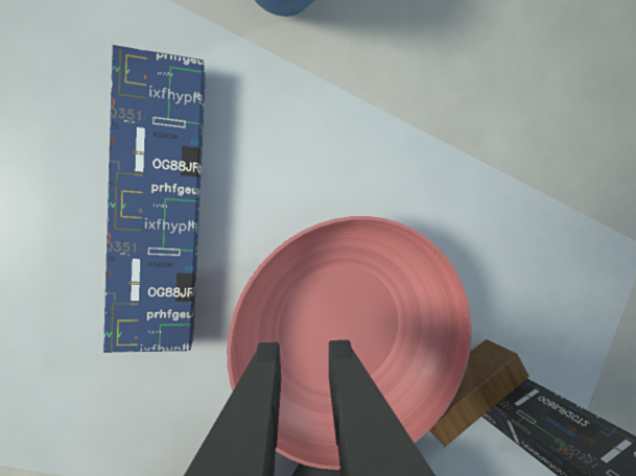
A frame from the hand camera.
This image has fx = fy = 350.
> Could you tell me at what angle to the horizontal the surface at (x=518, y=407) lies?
90°
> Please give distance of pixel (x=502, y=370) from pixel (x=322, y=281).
13 centimetres
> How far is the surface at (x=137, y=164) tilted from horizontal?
0°
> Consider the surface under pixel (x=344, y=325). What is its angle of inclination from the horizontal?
0°
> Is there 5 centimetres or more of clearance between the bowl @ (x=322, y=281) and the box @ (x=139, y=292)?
no
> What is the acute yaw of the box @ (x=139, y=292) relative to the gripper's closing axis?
85°
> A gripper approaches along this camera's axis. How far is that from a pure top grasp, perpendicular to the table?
15°
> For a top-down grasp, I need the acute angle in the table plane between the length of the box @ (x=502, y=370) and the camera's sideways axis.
32°
